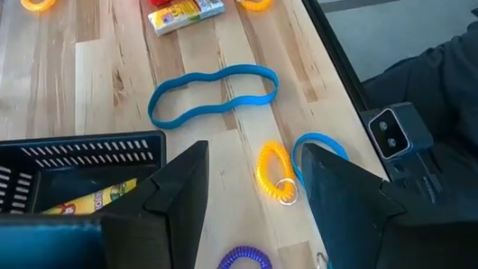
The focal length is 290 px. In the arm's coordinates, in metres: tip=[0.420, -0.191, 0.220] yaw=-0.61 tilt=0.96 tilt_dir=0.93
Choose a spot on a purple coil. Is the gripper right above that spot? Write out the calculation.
Purple coil: pixel (243, 251)
Where the gripper would land: (232, 250)
Gap right in the image: about 0.010 m
Gap up in the image: about 0.000 m
Image right, in the arm's axes = (cos(yaw), sin(yaw)) = (cos(-0.61), sin(-0.61)) = (0.820, -0.573)
Image up, in the arm's axes = (-sin(yaw), cos(yaw)) = (0.573, 0.820)
Move = gap right * image right + gap up * image up = 0.010 * (0.820, -0.573) + 0.000 * (0.573, 0.820) = (0.008, -0.006) m
Target = tip + move = (0.420, -0.191) + (0.008, -0.006) = (0.428, -0.197) m
Length of the move = sqrt(0.008^2 + (-0.006)^2) = 0.010 m
Lined up (within 0.02 m)? 0.010 < 0.02, so yes
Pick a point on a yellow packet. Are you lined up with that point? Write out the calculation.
Yellow packet: pixel (86, 205)
Where the gripper would land: (232, 250)
Gap right in the image: about -0.131 m
Gap up in the image: about 0.033 m
Image right, in the arm's axes = (cos(yaw), sin(yaw)) = (cos(-0.61), sin(-0.61)) = (0.820, -0.573)
Image up, in the arm's axes = (-sin(yaw), cos(yaw)) = (0.573, 0.820)
Move = gap right * image right + gap up * image up = -0.131 * (0.820, -0.573) + 0.033 * (0.573, 0.820) = (-0.089, 0.102) m
Target = tip + move = (0.420, -0.191) + (-0.089, 0.102) = (0.331, -0.089) m
Length of the move = sqrt((-0.089)^2 + 0.102^2) = 0.135 m
Lined up (within 0.02 m)? 0.135 >= 0.02, so no
